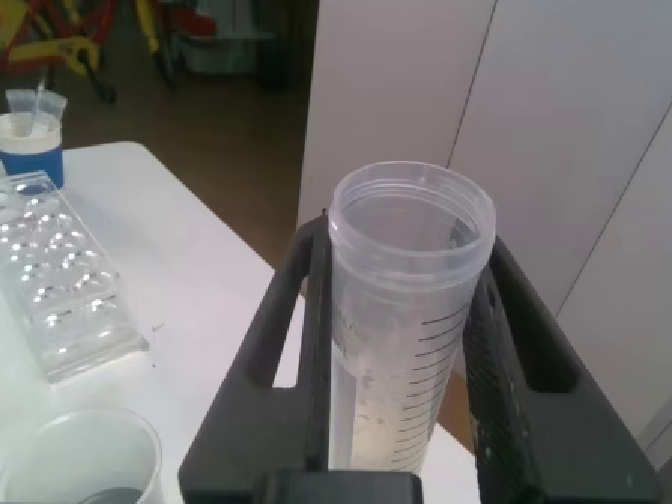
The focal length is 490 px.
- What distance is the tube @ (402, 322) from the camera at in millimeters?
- The tube @ (402, 322) sits about 103 mm away.
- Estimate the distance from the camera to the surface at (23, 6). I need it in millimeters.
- Roughly 2134 mm.
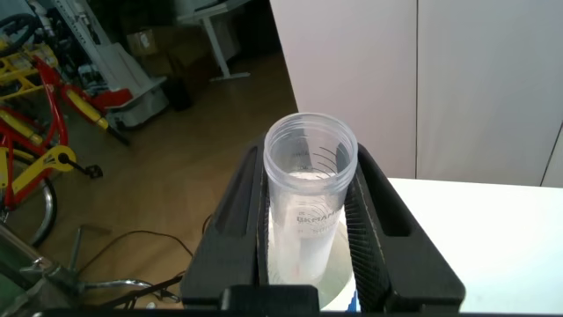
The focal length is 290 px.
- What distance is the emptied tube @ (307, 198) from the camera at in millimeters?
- The emptied tube @ (307, 198) sits about 97 mm away.
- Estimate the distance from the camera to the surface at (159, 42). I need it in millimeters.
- Roughly 2572 mm.
